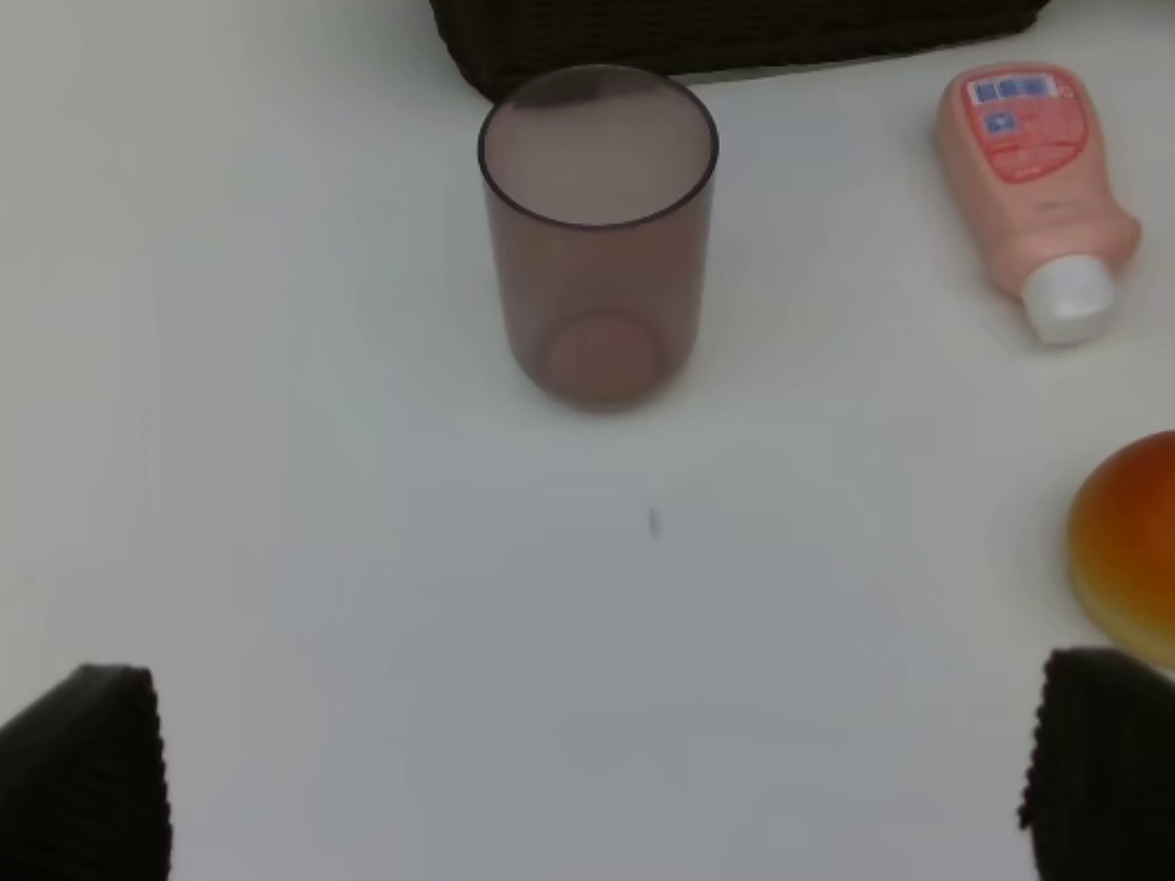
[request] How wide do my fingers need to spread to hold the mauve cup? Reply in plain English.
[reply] The width across the mauve cup works out to 6.2 centimetres.
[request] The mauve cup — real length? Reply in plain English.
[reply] The physical length of the mauve cup comes to roughly 10.7 centimetres.
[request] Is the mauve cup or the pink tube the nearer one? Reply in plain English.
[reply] Of the mauve cup and the pink tube, the one in front from the camera's view is the mauve cup.
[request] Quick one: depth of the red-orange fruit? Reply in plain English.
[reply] By my estimate, the red-orange fruit is 35.0 centimetres from the camera.
